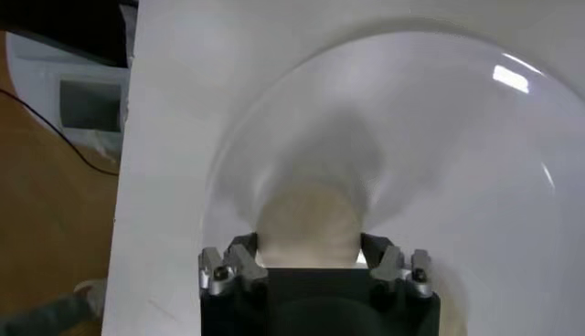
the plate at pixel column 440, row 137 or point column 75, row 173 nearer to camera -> the plate at pixel column 440, row 137
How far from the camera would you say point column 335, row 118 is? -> 0.233 m
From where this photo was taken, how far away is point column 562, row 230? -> 0.229 m
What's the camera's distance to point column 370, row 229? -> 0.240 m
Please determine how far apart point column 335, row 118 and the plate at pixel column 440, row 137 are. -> 0.083 m
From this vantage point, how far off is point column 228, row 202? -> 0.235 m
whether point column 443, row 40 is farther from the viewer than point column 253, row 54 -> nope
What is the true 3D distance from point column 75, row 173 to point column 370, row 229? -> 1.070 m
